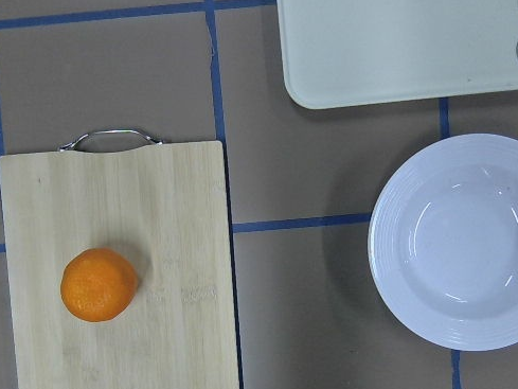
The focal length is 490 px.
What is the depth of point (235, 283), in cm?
54.3
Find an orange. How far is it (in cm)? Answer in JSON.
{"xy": [99, 283], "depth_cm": 46.5}
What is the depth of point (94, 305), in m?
0.467
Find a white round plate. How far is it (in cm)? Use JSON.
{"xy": [474, 230], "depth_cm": 53.0}
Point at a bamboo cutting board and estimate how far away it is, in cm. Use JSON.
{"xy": [160, 360], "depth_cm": 54.0}
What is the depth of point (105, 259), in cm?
48.0
